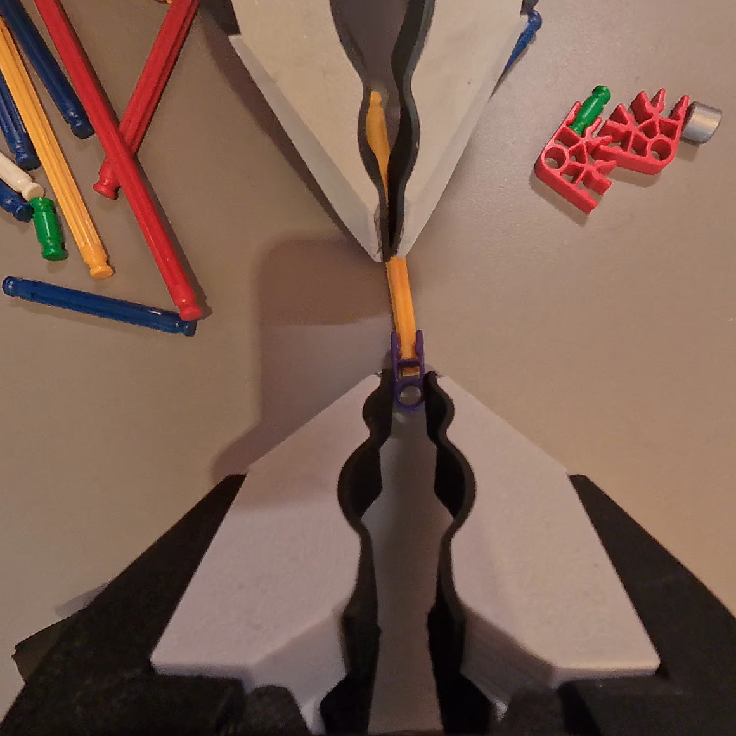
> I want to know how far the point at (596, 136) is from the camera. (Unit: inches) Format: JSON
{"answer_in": 6.6}
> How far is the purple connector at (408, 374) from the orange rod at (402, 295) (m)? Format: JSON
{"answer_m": 0.024}
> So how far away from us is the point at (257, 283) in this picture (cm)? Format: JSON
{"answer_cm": 16.7}
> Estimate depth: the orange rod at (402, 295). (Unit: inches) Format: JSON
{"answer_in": 6.2}
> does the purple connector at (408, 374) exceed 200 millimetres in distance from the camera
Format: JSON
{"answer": false}
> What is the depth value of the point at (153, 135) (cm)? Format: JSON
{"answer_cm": 17.3}
